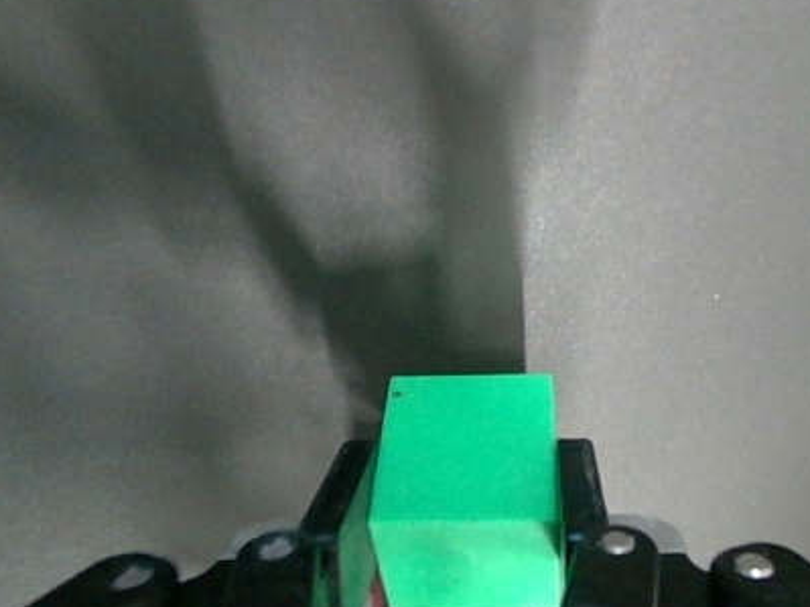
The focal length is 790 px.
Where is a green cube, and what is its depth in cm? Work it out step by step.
Position in the image: (463, 518)
Edges: (371, 496), (556, 493)
Apparent span = √((556 − 371)² + (496 − 493)²) = 185 px
True span ≈ 3.3 cm
Depth = focal length × true span ÷ apparent span = 790 × 3.3 ÷ 185 = 14.1 cm
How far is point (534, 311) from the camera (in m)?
0.183
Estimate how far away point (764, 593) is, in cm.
10.3
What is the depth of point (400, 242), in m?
0.166
